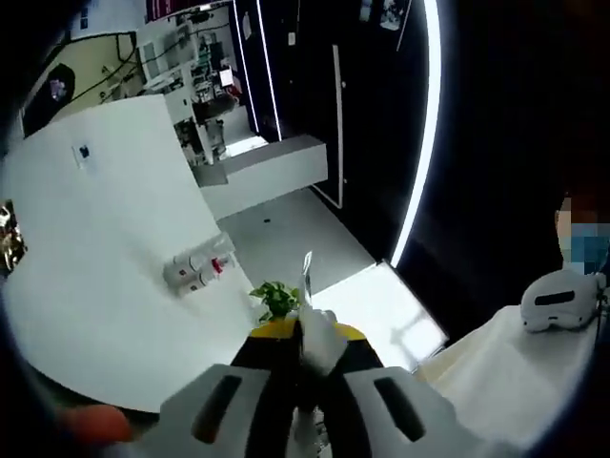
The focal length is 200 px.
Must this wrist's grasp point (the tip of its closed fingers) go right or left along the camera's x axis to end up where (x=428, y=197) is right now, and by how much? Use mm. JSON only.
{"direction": "right", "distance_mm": 1411}

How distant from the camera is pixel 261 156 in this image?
9.949ft

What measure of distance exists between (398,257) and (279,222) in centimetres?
222.3

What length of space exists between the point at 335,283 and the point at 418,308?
1.369 meters

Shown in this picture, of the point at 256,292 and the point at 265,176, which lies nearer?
the point at 256,292

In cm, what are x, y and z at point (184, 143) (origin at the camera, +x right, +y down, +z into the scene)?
(-180.7, -125.1, 233.5)

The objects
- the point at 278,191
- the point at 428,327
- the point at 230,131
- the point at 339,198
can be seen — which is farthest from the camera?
the point at 230,131

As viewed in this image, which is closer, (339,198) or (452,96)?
(452,96)

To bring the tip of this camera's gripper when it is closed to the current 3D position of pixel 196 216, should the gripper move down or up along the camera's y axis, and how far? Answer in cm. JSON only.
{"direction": "up", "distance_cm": 11.7}

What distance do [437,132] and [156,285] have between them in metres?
1.977

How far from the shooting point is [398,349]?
2.155 m

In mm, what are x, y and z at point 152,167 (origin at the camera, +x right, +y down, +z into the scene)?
(-492, -195, 469)

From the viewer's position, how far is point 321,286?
291.6 centimetres

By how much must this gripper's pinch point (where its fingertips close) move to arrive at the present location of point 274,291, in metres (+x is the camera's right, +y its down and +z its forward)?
(-0.223, 0.356, 1.144)

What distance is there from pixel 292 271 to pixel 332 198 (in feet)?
5.764

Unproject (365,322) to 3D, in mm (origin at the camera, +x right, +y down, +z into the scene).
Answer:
(788, 1286, 2486)

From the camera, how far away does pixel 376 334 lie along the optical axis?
2.354m

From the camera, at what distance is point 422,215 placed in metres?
2.237

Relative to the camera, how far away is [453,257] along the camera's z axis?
199.8cm

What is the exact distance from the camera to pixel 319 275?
9.994 feet

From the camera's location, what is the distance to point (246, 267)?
3.128 metres

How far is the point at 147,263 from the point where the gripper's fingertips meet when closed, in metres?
0.391

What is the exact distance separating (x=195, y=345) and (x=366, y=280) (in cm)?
288.3

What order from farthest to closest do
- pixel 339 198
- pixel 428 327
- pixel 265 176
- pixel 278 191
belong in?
pixel 339 198 → pixel 278 191 → pixel 265 176 → pixel 428 327

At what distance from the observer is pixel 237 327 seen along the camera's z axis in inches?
30.70

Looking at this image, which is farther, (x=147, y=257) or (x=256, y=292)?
(x=256, y=292)

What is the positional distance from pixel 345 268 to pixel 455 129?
249.3cm
